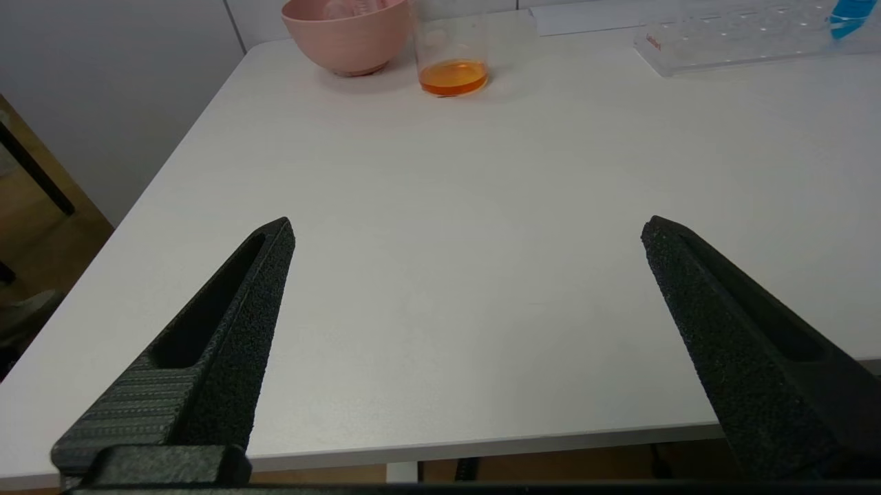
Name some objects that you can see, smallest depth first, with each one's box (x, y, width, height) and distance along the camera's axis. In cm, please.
1. clear cup: [409, 0, 80, 97]; 42.3 cm
2. clear plastic tray: [635, 0, 246, 76]; 46.0 cm
3. pink bowl: [282, 0, 128, 76]; 46.3 cm

